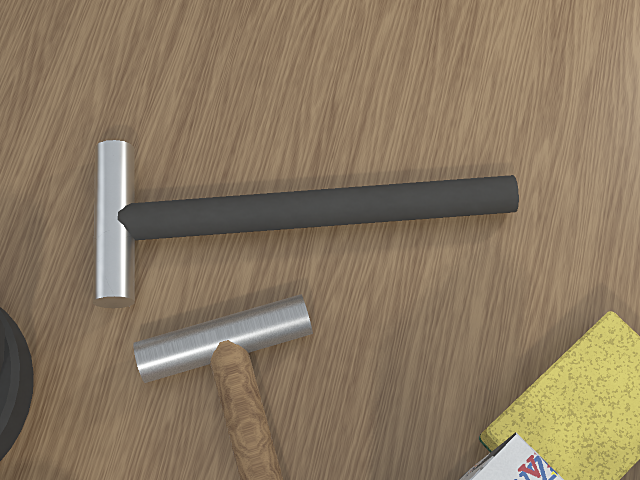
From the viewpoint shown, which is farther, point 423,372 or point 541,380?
point 423,372

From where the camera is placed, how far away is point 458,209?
602 millimetres

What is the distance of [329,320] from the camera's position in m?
0.598

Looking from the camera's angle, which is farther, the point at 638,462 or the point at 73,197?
the point at 73,197

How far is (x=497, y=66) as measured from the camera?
66.1 centimetres

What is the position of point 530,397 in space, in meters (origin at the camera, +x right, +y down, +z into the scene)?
(0.125, 0.094, 0.544)

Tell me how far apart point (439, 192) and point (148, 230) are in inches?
7.58

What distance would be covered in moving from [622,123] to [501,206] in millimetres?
118

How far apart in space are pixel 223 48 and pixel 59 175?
150 mm

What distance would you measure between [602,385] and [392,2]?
318 millimetres

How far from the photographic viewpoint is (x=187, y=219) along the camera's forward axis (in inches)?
23.55

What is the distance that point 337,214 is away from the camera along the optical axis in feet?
1.969

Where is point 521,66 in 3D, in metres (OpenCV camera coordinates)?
(0.146, -0.125, 0.661)

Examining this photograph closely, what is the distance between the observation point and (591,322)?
23.39 inches

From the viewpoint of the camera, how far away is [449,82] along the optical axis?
65.7 centimetres

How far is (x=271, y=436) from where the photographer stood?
1.836 ft

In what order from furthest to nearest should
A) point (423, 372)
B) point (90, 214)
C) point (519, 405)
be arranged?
point (90, 214) → point (423, 372) → point (519, 405)
